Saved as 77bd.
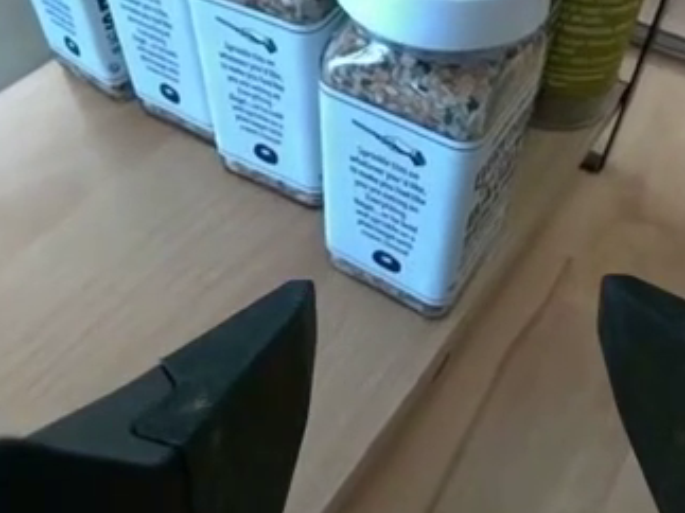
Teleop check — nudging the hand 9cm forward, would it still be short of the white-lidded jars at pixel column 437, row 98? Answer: no
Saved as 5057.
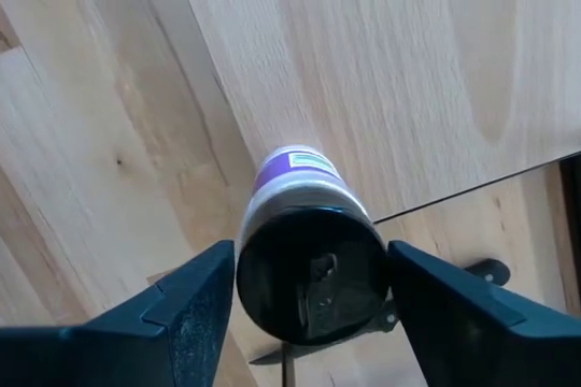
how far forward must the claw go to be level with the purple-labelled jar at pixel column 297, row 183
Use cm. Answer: Around 1.6cm forward.
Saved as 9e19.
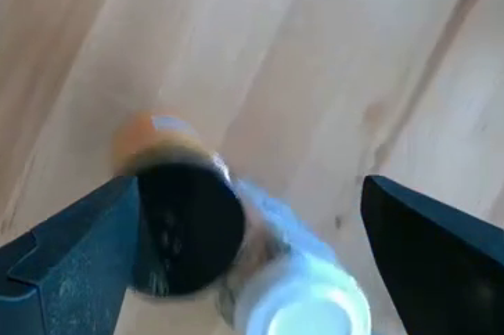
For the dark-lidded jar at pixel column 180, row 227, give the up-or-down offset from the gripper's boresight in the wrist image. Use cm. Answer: I'd say 2.2cm down.
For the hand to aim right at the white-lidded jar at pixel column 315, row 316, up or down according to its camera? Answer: Down, toward the white-lidded jar at pixel column 315, row 316.
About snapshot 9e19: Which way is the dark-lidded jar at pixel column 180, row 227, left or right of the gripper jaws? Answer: Should be left.
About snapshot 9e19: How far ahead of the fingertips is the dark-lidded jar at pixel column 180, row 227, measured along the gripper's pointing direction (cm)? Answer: The dark-lidded jar at pixel column 180, row 227: 1.8cm.
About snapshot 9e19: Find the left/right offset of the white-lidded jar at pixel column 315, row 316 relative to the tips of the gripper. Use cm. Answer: Should be 2.5cm right.
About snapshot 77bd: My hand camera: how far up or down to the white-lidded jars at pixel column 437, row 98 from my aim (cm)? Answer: A correction of 2.3cm up.
